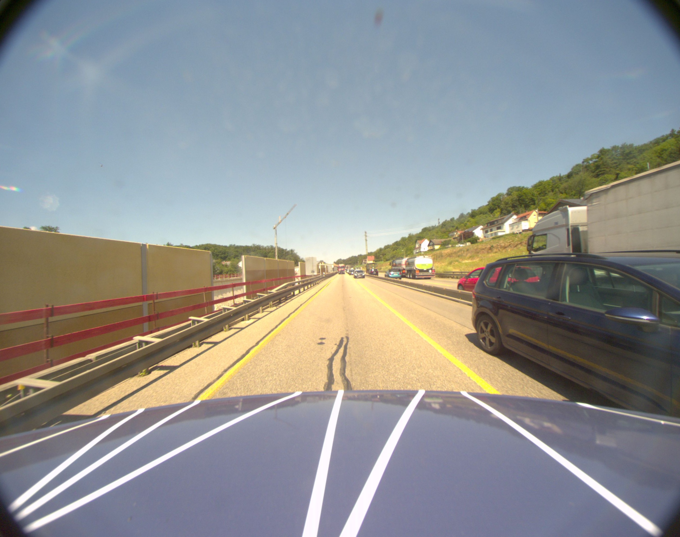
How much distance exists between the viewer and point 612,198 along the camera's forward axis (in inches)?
298

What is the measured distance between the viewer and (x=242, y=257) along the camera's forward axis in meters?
19.6

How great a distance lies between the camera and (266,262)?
2490 cm

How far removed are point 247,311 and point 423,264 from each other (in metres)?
25.3

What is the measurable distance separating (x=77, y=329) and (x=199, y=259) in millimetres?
6731

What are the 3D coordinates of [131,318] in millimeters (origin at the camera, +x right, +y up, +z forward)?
(-7908, -1790, 8983)

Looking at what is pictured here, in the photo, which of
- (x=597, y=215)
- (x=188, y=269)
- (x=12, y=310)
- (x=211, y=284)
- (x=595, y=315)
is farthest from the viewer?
(x=211, y=284)

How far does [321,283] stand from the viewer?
28880 millimetres

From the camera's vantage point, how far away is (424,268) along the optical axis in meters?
28.8

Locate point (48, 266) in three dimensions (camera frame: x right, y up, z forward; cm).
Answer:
(-808, 13, 659)

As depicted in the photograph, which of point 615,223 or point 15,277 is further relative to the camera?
point 615,223

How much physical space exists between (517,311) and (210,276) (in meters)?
15.3

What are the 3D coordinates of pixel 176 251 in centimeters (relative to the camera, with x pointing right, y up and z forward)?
(-804, 98, 1163)

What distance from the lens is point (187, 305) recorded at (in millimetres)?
12243

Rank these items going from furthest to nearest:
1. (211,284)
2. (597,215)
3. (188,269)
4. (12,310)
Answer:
(211,284)
(188,269)
(597,215)
(12,310)

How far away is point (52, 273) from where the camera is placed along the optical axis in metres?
6.65

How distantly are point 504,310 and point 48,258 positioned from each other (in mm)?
10965

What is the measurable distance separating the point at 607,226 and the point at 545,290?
9.14m

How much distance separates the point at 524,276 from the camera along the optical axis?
11.2 feet

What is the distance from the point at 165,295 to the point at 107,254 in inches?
119

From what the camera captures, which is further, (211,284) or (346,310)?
(211,284)

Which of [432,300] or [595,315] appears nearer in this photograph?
[595,315]

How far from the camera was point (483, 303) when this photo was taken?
4096 millimetres
